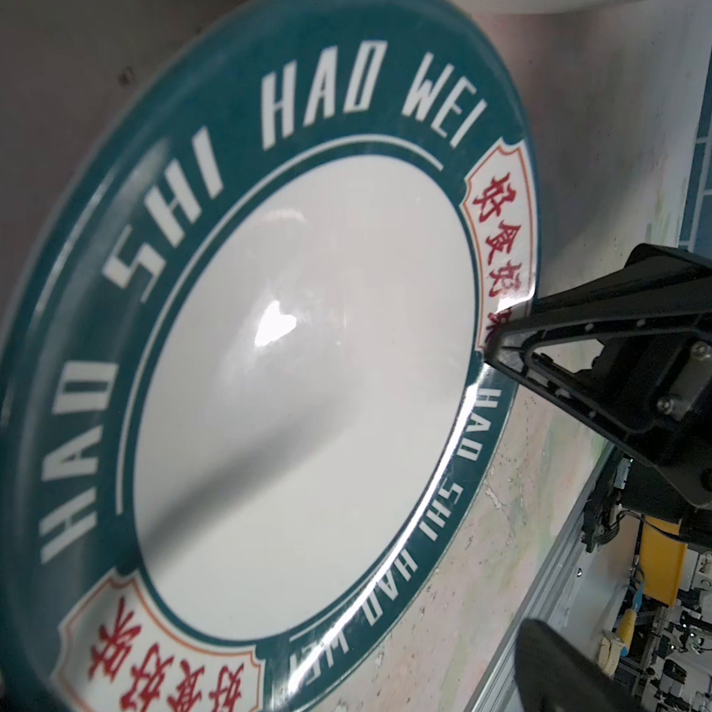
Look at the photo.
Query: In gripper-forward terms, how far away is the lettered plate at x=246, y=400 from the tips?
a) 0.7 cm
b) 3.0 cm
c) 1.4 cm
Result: b) 3.0 cm
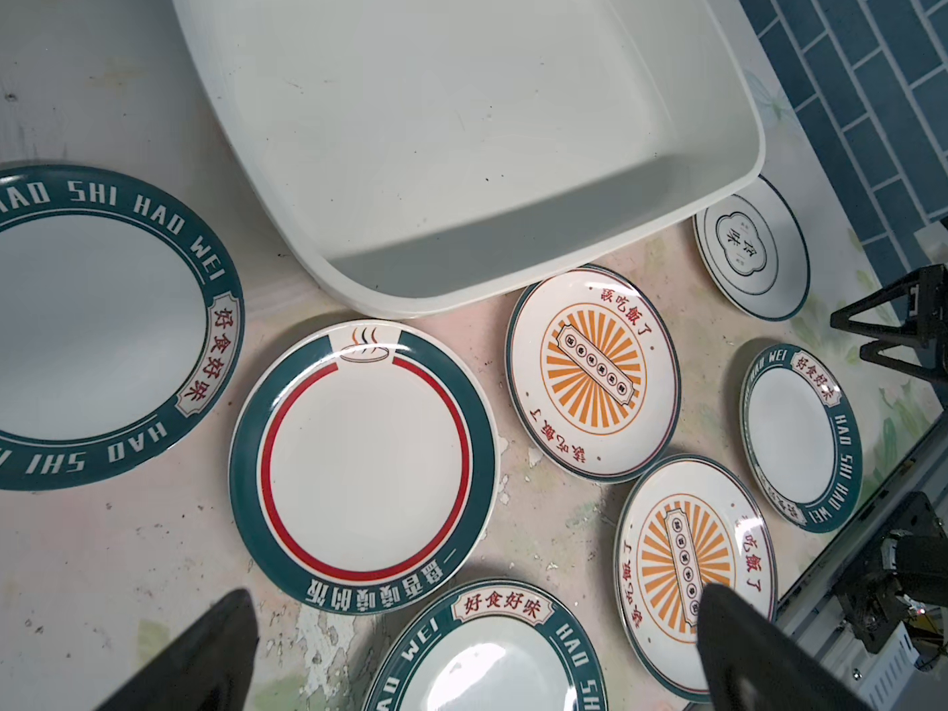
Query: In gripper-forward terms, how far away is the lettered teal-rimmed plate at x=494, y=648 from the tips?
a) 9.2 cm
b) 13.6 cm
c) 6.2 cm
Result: b) 13.6 cm
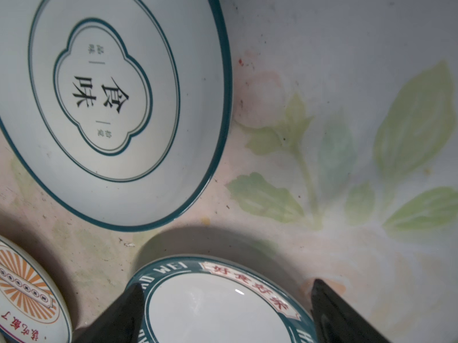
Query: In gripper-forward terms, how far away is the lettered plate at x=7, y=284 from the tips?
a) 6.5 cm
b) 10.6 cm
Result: b) 10.6 cm
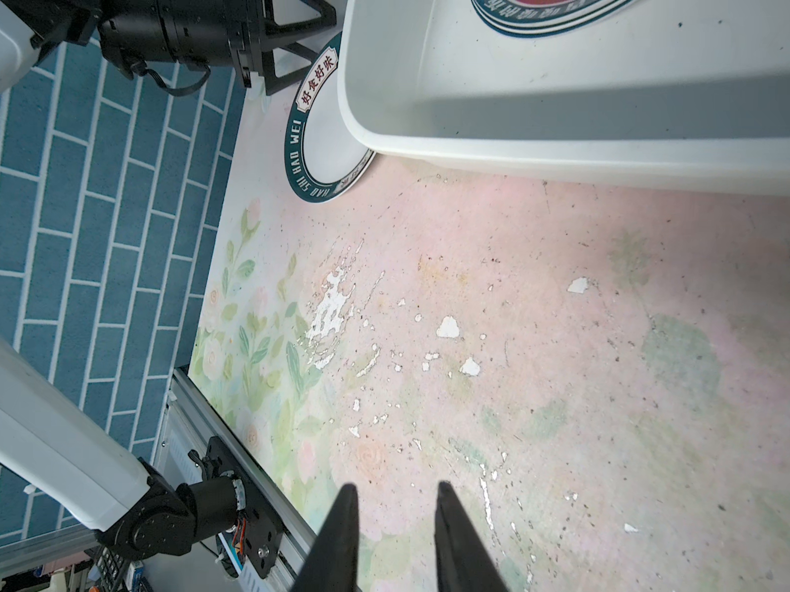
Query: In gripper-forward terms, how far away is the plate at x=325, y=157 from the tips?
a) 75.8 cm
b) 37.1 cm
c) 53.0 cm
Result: b) 37.1 cm
